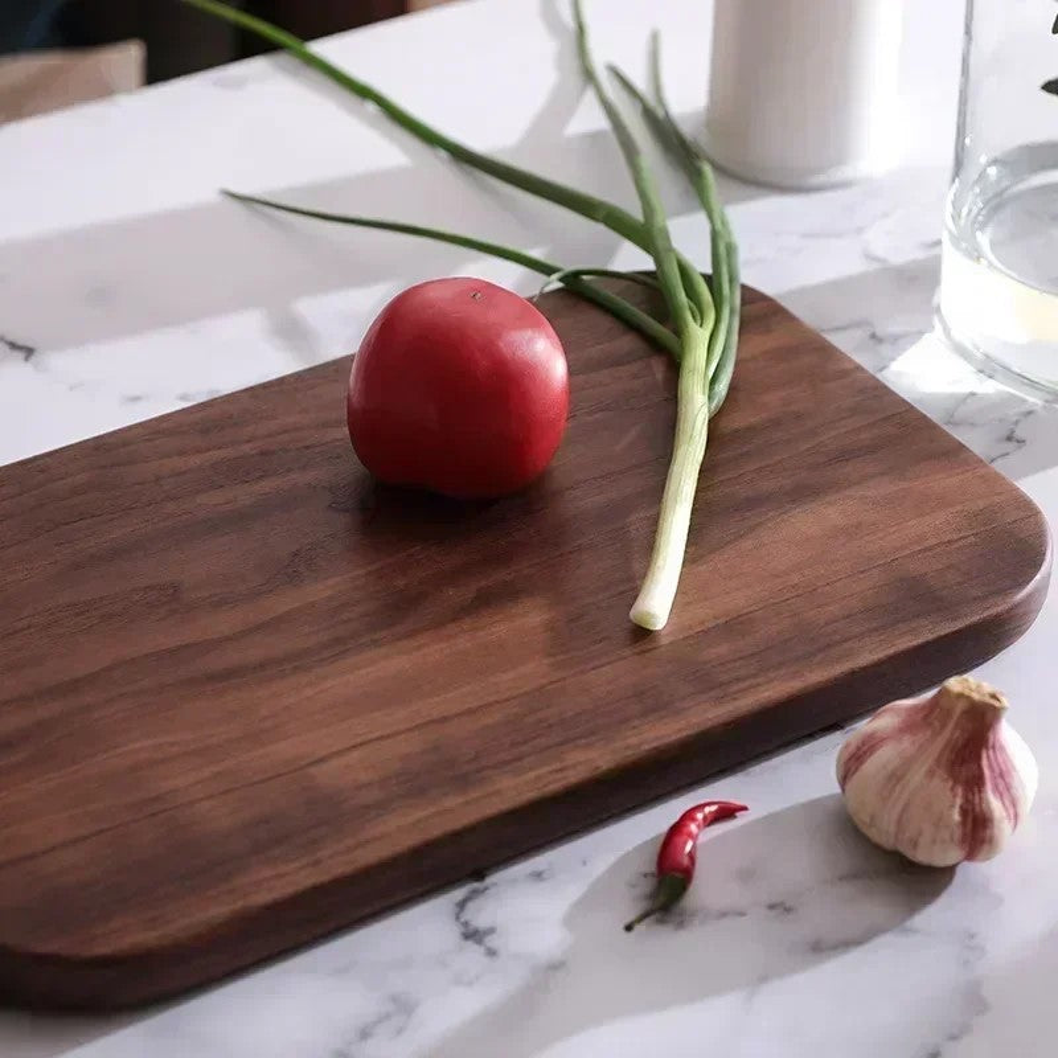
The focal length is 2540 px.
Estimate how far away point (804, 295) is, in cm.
96.6
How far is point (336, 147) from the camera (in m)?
1.066
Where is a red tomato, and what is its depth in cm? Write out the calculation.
Position in the image: (459, 390)
Endpoints: (351, 430), (562, 353)
Apparent size = √((562 − 351)² + (430 − 353)²) = 225 px
Actual size ≈ 7.1 cm
Depth = focal length × actual size / apparent size = 2540 × 7.1 / 225 = 80.2 cm
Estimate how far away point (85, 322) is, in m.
0.951
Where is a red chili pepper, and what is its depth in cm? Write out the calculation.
Position in the image: (683, 854)
Endpoints: (630, 931), (714, 802)
Apparent size = √((714 − 630)² + (931 − 802)²) = 154 px
Actual size ≈ 4.3 cm
Depth = focal length × actual size / apparent size = 2540 × 4.3 / 154 = 70.9 cm
